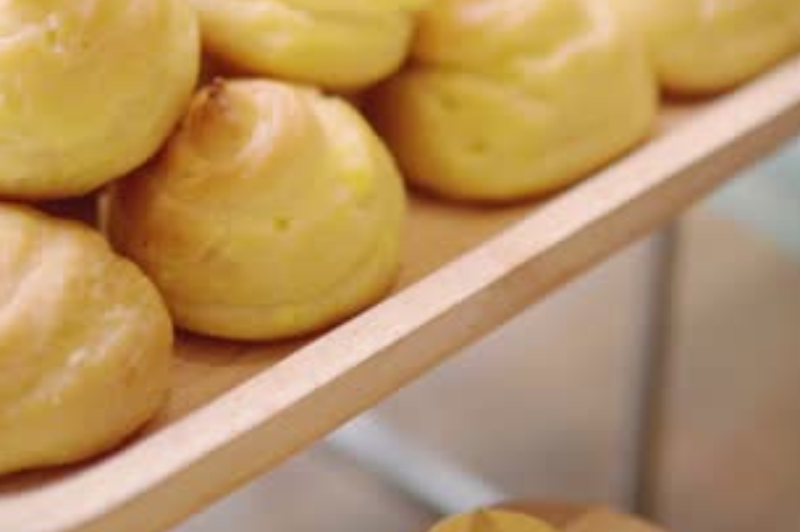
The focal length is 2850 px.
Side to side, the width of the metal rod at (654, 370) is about 0.7 cm.
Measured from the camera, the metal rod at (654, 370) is 59.0 cm away.
